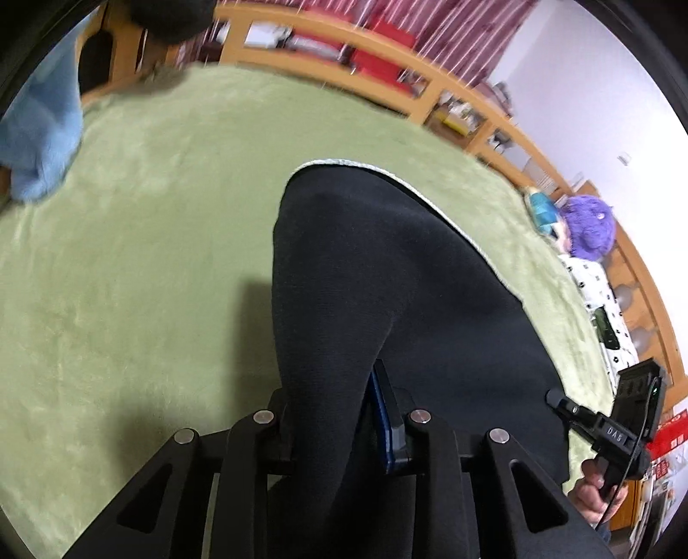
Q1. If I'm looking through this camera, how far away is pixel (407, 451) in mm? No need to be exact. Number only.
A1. 67

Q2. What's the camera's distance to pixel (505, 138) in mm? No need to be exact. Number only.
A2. 1544

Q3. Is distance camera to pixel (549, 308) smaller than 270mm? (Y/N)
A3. N

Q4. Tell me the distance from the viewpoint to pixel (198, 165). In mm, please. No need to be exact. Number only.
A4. 291

